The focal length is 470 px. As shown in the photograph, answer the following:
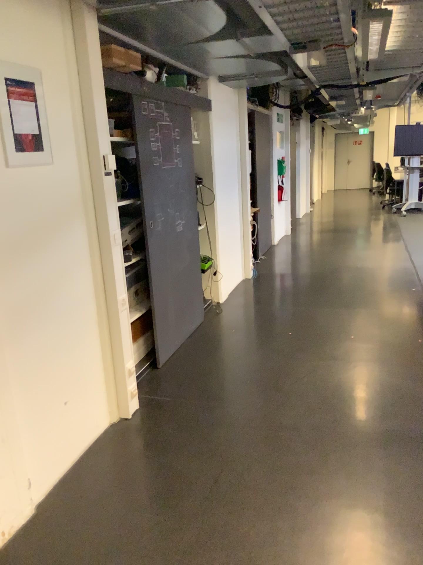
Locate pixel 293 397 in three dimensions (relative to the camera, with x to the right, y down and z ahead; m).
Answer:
(0.51, 0.73, 2.93)

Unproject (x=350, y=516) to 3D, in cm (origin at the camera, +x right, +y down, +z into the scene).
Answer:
(58, 98, 196)

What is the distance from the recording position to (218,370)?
11.0ft

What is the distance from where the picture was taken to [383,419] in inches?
103

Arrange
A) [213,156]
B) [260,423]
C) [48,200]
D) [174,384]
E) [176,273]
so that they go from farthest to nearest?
[213,156]
[176,273]
[174,384]
[260,423]
[48,200]

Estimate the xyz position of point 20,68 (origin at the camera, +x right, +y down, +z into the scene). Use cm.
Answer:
(-81, -89, 196)

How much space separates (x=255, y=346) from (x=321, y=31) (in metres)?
2.24

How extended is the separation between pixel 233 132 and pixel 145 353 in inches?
108

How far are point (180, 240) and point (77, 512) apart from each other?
7.47ft

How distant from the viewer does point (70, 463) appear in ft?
7.81

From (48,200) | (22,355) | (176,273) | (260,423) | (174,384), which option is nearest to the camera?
(22,355)

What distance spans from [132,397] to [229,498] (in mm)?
967

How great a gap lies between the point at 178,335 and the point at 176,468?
162cm

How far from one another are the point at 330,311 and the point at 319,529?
2.73 m

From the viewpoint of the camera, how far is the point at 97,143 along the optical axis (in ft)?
8.04

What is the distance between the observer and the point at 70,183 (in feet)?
7.66

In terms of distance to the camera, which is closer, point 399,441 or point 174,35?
point 399,441

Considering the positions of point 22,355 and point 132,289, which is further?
point 132,289

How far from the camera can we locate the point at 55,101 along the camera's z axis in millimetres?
2199

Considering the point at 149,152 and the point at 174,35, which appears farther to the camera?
the point at 149,152

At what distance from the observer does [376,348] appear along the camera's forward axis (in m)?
3.56

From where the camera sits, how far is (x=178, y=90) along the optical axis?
371 centimetres

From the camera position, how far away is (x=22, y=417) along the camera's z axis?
2023mm
